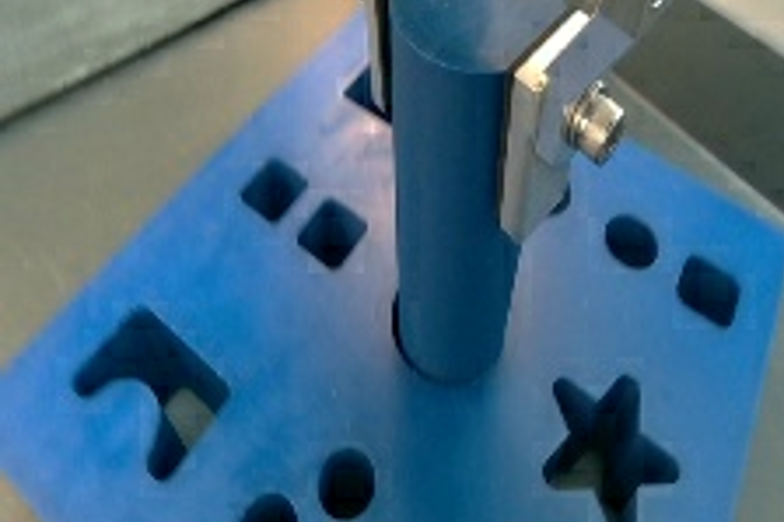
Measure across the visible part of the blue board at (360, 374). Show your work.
Physical size ≈ 24.5 cm
Opposite edges: (72, 309), (744, 461)
Size in the image = √((744 - 72)² + (461 - 309)²) = 689 px
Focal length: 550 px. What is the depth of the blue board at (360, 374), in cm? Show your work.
Depth = focal length · physical size / size in the image = 550 · 24.5 / 689 = 19.6 cm
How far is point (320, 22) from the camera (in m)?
0.372
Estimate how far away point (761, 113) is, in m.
0.302
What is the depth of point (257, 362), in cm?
19.6
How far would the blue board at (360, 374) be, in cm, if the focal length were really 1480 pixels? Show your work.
Depth = focal length · physical size / size in the image = 1480 · 24.5 / 689 = 52.6 cm
